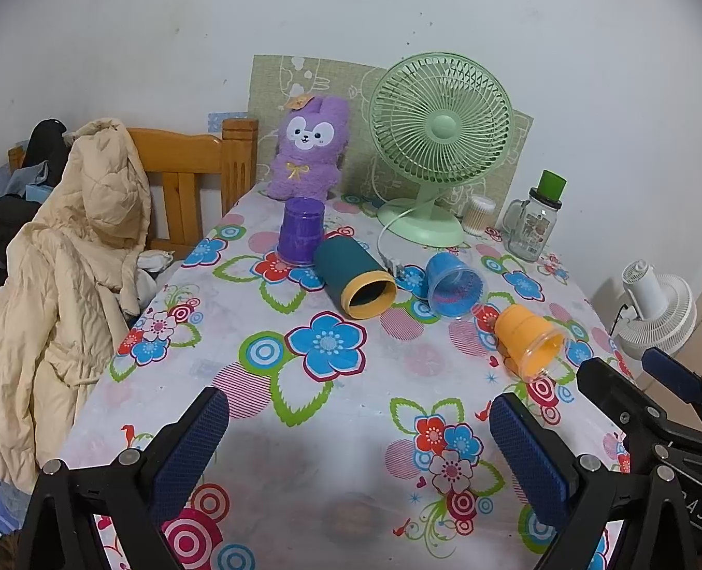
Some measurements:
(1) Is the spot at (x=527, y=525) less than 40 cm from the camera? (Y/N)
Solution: Y
